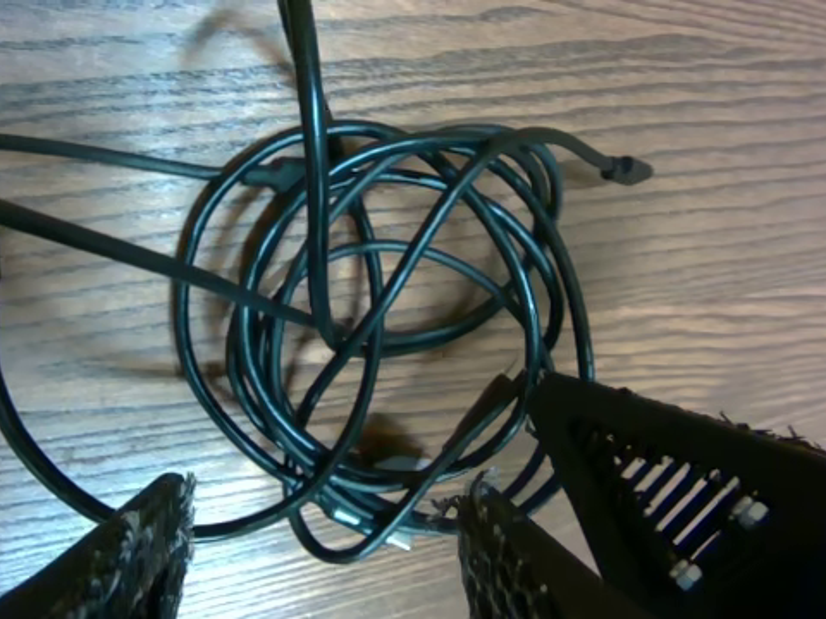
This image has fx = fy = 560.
How much should the hand move up or down, in its own frame, to line up with the small plug located at (632, 171)? A rough figure will do.
2 centimetres up

Tell me the sideways distance I'd have to cover to line up with the small plug located at (632, 171). A rough figure will do.
13 centimetres right

By how much should the gripper move forward to bring its tips level with the small plug located at (632, 171)? A rough figure will do.
17 centimetres

